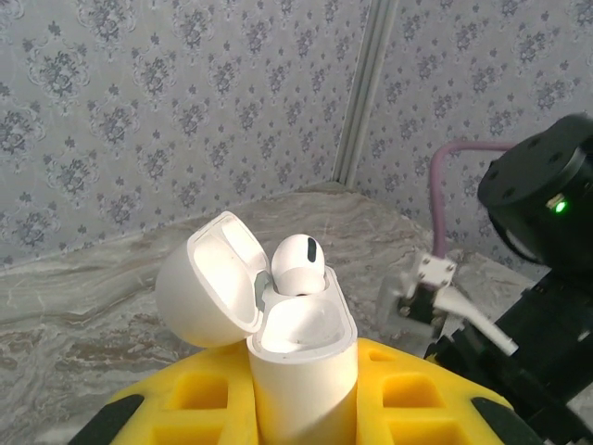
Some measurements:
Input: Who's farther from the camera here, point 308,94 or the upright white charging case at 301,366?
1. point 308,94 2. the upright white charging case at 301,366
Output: 1.
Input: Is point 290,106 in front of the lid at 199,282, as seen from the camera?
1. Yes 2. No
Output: 2.
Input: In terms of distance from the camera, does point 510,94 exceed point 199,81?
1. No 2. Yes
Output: 2.
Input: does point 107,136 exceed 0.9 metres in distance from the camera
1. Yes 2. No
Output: 2.
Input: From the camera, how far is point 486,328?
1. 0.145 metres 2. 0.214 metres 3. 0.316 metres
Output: 2.
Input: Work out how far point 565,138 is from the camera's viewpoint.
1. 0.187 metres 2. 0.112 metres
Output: 1.
